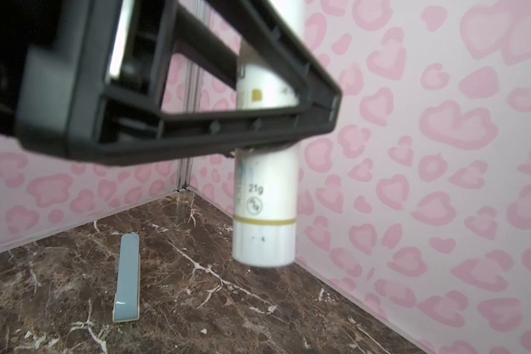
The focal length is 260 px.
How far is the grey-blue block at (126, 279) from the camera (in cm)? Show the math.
Real span ≈ 14.8 cm
Edges: (126, 321), (127, 233)
Span in the image = √((127 - 126)² + (321 - 233)²) = 88 px
Distance = focal length × real span / span in the image = 260 × 14.8 / 88 = 43.7 cm
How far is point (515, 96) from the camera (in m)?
0.378
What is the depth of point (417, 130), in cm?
46.0
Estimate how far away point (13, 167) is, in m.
0.525
